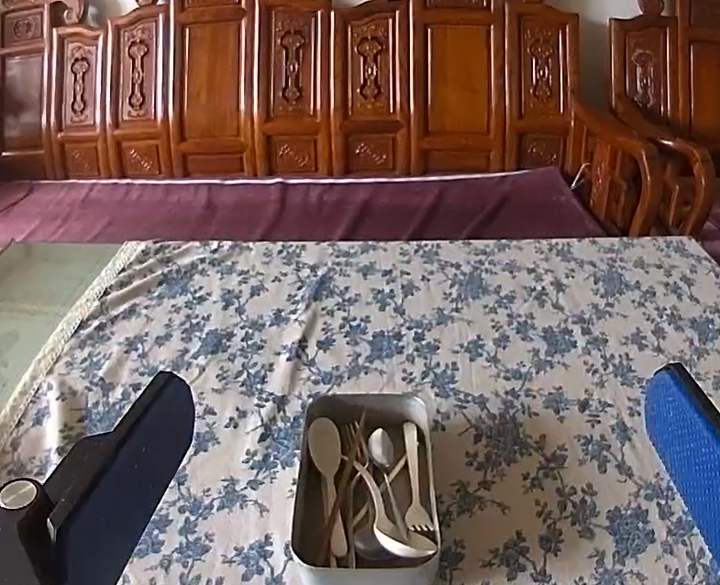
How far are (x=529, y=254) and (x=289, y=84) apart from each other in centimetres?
91.9

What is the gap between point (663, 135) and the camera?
1117mm

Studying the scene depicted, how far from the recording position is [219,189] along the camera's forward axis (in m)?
1.497

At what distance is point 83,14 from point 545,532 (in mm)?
1813

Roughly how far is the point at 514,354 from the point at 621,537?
0.978ft

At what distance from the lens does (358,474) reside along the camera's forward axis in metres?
0.541

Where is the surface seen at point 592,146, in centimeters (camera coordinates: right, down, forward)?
(58.8, -36.2, 130.5)

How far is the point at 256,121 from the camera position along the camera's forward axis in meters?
1.538

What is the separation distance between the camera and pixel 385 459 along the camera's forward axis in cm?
55.5

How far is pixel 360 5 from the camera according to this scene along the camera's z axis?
142.1 cm

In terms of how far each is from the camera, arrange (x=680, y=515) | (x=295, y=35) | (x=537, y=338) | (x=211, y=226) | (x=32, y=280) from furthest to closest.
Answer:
(x=295, y=35)
(x=211, y=226)
(x=32, y=280)
(x=537, y=338)
(x=680, y=515)

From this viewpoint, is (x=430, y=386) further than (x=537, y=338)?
No

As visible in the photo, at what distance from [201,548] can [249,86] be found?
4.347 ft

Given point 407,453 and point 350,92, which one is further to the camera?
point 350,92

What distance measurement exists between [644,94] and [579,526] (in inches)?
54.90

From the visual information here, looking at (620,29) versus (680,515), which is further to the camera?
(620,29)

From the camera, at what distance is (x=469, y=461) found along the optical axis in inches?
22.24

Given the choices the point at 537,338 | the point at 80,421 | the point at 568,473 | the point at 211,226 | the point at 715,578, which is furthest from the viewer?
the point at 211,226

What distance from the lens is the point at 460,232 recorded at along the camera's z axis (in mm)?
1222

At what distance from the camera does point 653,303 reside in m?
0.776

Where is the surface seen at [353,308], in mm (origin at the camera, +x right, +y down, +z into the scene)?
(-9, 23, 812)

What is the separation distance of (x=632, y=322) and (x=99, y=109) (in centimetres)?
157.8

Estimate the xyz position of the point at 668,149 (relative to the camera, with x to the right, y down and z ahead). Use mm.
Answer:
(674, -302, 1076)
